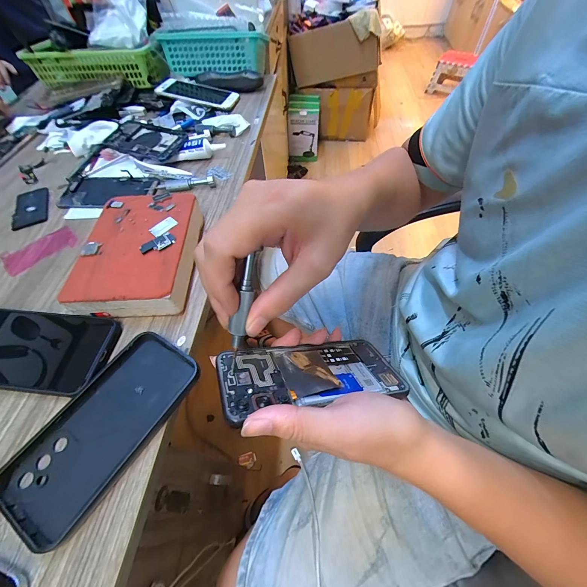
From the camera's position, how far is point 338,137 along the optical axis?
1807 millimetres

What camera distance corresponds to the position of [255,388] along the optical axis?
215mm

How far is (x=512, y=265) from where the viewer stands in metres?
0.228

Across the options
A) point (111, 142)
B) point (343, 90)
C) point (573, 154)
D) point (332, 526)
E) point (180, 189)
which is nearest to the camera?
point (573, 154)

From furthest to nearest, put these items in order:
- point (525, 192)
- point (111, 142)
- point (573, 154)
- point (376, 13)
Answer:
point (376, 13), point (111, 142), point (525, 192), point (573, 154)

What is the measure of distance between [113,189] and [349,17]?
148.6 cm

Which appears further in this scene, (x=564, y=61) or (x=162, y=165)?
(x=162, y=165)

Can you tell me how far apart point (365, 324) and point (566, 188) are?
12.55 inches

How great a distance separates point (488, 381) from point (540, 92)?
0.738ft

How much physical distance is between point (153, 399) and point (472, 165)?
0.373 meters

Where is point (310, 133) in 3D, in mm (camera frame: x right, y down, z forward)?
(94, -892, 1576)

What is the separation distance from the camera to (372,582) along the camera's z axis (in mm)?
311

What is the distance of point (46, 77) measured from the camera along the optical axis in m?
0.641

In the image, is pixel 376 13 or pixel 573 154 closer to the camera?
pixel 573 154

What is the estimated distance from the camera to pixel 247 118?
537 mm

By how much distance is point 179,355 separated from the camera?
0.280m

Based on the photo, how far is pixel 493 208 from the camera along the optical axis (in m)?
0.251

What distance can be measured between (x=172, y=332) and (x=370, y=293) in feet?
1.065

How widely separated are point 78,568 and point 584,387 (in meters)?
0.368

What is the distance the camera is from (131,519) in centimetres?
21.6

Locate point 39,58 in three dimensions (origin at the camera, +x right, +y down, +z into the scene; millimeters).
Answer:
(-555, -514, 617)

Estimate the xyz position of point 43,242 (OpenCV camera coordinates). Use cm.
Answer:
(-33.4, -6.9, 37.7)

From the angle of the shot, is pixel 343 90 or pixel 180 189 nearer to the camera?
pixel 180 189
